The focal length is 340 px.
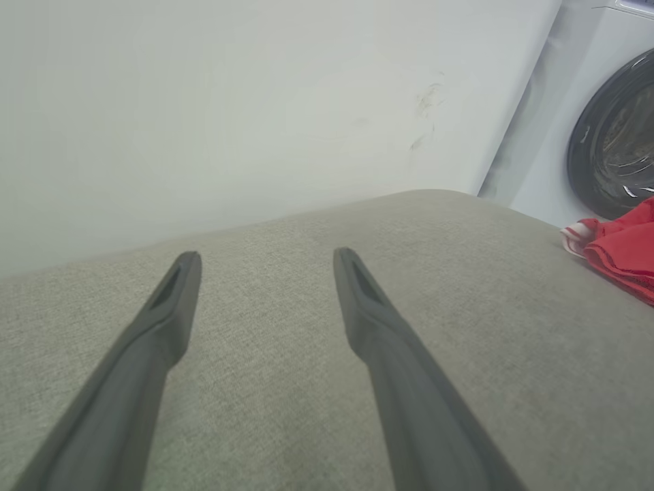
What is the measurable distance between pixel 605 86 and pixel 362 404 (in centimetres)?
95.8

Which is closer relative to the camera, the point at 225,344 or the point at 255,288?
the point at 225,344

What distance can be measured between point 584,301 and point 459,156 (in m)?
0.67

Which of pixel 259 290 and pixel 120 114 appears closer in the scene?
pixel 259 290

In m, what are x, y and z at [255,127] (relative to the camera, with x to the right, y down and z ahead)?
(-0.098, -0.162, 0.446)

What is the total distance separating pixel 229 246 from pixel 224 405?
14.5cm

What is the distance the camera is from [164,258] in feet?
0.79

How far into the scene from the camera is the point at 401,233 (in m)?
0.34

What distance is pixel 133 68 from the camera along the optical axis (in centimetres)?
31.2

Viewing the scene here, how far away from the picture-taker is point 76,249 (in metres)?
0.35

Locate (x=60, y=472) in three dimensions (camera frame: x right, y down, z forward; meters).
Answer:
(-0.040, 0.034, 0.045)

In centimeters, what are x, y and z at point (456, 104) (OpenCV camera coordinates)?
(28.5, -31.2, 76.6)

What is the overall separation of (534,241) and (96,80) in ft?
1.61

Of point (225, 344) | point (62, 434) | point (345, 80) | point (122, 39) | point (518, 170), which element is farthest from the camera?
point (518, 170)

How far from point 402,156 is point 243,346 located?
62.7cm

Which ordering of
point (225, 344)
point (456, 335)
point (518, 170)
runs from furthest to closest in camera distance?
point (518, 170), point (456, 335), point (225, 344)

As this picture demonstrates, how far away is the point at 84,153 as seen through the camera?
0.32 meters

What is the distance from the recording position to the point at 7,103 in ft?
0.83

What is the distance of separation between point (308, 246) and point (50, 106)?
277mm

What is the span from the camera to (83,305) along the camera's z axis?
0.18 metres

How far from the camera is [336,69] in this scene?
1.632 feet

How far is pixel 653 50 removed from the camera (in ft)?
2.40

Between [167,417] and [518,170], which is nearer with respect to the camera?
[167,417]
